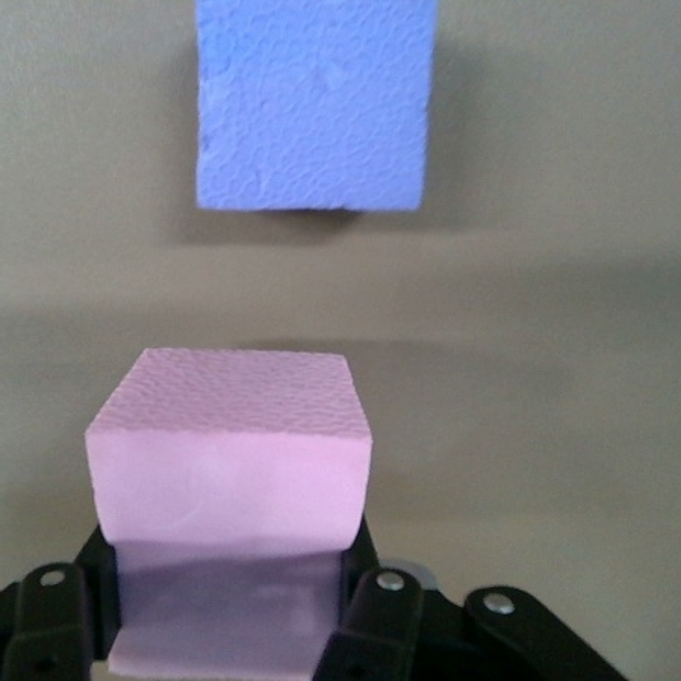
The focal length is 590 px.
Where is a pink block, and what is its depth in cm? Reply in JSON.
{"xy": [230, 454], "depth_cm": 11.7}
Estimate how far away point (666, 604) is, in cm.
25.2
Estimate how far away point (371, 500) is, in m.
0.240
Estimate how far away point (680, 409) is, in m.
0.228
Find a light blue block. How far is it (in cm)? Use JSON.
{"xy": [315, 52], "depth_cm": 14.1}
